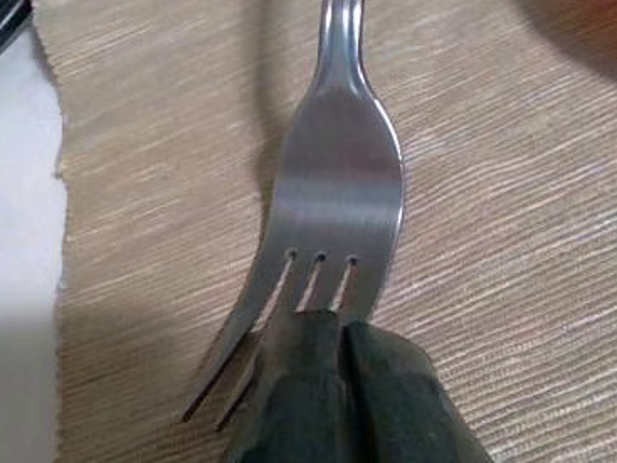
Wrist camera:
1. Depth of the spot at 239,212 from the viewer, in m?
0.137 meters
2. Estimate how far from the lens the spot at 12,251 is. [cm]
15.6 centimeters
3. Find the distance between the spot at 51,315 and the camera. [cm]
13.8 centimeters
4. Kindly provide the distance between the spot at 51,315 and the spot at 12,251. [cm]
2.8 centimeters
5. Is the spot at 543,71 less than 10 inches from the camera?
yes
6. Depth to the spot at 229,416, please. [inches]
4.3 inches
